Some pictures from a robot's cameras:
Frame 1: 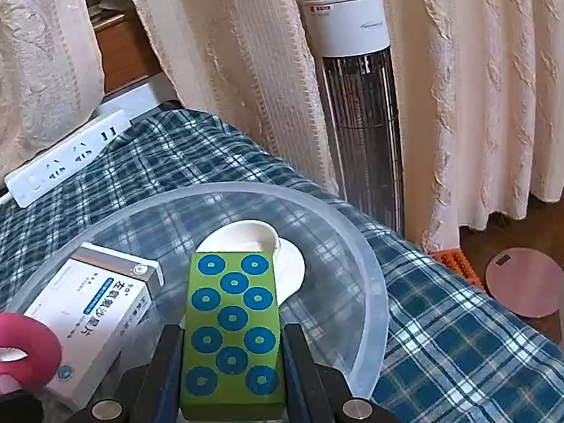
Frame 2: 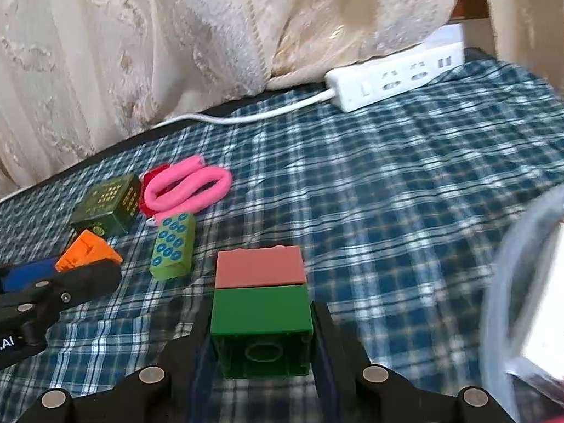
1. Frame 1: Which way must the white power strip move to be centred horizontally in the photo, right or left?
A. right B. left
A.
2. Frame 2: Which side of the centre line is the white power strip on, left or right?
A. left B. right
B.
